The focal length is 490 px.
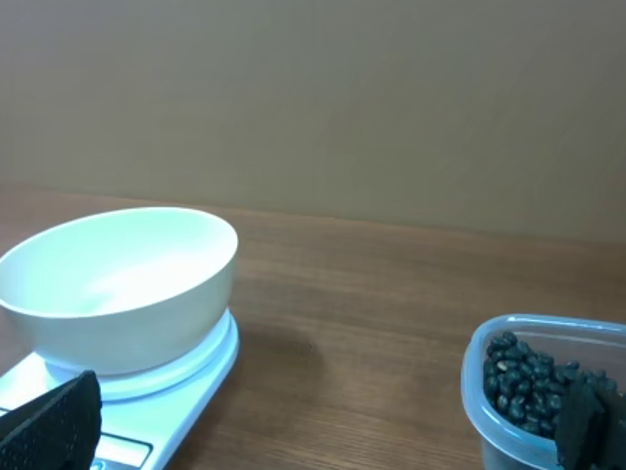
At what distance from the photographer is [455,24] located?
1.698ft

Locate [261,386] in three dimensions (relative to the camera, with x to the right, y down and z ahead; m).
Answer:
(-0.038, 0.115, 0.374)

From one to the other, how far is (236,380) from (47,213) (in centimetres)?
48.0

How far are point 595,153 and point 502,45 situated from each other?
6.32 inches

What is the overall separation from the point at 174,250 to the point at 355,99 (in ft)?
0.967

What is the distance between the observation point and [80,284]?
39.8 cm

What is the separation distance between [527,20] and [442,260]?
27.1 cm

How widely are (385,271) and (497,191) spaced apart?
18.2 centimetres

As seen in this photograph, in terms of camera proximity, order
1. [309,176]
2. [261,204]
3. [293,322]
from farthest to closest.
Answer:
[261,204], [309,176], [293,322]

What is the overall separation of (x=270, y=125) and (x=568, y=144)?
1.186 ft

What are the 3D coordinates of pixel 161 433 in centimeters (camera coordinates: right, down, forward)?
(-9.3, 12.3, 30.8)

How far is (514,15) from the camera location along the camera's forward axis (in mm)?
495

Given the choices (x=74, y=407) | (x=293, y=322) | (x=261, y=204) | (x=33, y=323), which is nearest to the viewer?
(x=74, y=407)

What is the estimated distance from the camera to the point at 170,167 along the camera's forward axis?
718 mm

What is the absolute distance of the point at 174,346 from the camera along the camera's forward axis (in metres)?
0.323

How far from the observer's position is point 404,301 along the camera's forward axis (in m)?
0.471

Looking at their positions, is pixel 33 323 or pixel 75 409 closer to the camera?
pixel 75 409

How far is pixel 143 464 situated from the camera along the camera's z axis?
0.947ft

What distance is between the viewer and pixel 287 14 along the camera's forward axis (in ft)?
1.875

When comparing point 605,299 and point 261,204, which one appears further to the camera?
point 261,204

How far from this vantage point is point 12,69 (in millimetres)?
733

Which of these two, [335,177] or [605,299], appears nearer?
[605,299]

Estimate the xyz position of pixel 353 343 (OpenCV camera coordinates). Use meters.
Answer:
(0.035, 0.092, 0.417)
